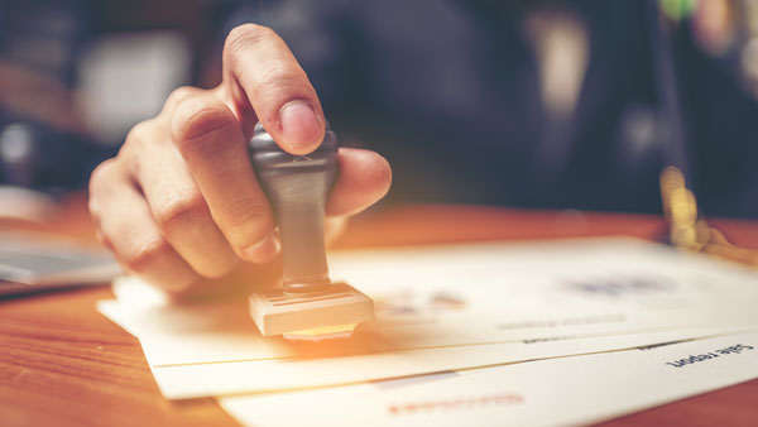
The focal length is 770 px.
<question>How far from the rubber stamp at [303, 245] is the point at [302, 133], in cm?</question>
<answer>About 4.6 cm.</answer>
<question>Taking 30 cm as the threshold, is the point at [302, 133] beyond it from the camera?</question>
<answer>No.</answer>
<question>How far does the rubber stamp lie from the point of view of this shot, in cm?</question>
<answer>About 27.9 cm.</answer>
